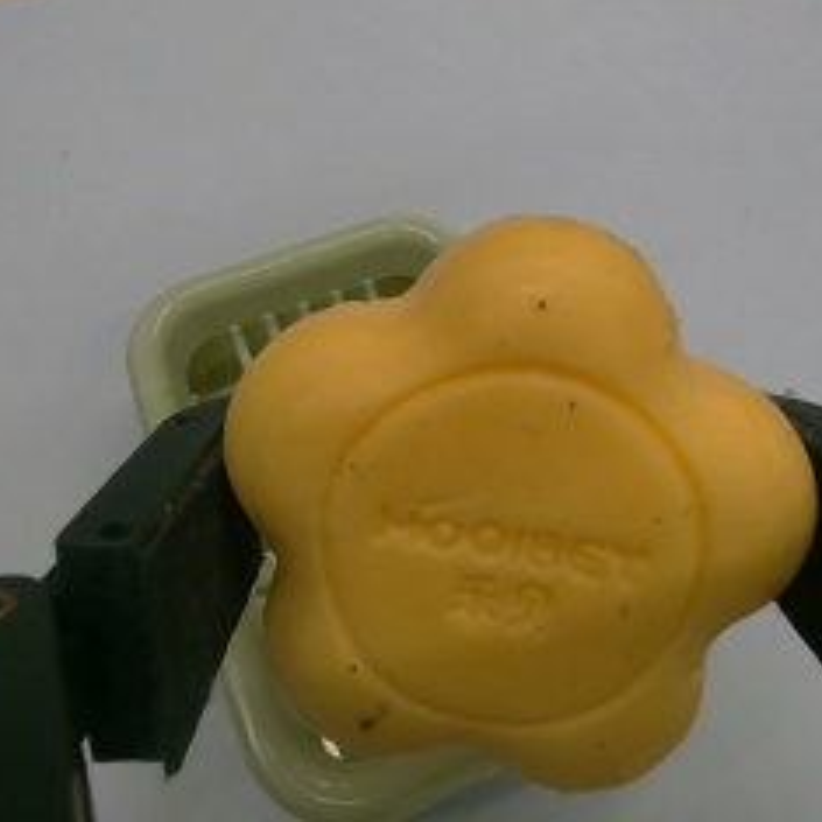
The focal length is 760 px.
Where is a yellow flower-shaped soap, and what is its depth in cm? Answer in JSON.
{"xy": [522, 484], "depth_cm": 7.0}
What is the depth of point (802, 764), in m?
0.160
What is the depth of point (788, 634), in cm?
17.2
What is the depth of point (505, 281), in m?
0.068
